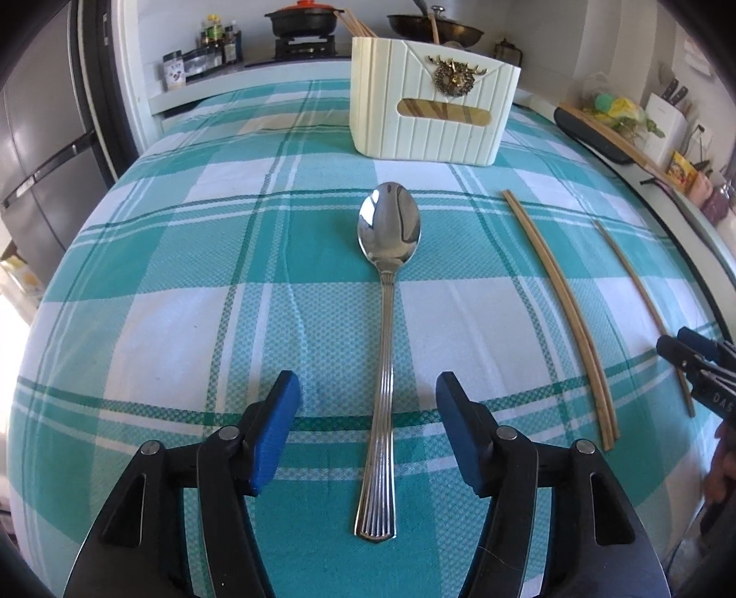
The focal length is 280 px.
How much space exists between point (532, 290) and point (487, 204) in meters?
0.095

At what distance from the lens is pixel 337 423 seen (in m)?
0.114

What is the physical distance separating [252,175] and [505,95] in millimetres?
257

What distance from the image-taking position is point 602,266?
0.190 metres

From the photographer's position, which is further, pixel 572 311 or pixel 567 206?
pixel 567 206

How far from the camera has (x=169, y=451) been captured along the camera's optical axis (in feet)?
0.209

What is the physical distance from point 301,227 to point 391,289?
7.9cm

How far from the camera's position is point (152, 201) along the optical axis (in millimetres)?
210

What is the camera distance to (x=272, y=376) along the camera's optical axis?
0.124 m

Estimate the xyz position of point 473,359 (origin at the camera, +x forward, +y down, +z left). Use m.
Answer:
(0.135, 0.028, -0.055)

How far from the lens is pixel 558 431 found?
0.110m

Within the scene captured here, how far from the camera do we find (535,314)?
15.2 cm

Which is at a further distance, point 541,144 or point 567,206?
point 541,144

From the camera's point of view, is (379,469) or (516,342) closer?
(379,469)

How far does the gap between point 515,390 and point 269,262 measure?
0.157 meters

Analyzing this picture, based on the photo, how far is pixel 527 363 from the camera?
13.3cm

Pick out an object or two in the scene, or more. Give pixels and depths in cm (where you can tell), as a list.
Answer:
- cream utensil holder (433,120): 22.1 cm
- steel spoon (387,295): 15.3 cm
- fridge (42,152)

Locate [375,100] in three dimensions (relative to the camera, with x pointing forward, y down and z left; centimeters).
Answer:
(20.5, -18.1, -0.9)
